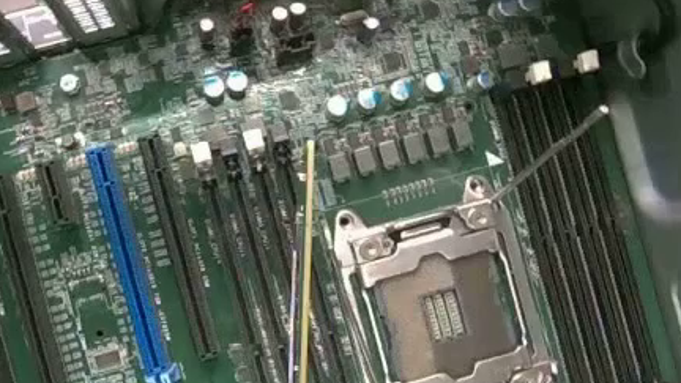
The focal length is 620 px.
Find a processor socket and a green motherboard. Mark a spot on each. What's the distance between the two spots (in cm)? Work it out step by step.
Processor socket: pixel (439, 292), depth ~ 23.2 cm
Green motherboard: pixel (21, 123), depth ~ 22.7 cm
Offset across the image ~ 16.7 cm
Depth offset = 23.2 - 22.7 = 0.5 cm
Straight-line distance = sqrt(offset across the image**2 + depth offset**2) = sqrt(16.7**2 + 0.5**2) = 16.7 cm
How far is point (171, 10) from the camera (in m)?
0.232
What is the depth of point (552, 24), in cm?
23.8
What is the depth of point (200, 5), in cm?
23.2
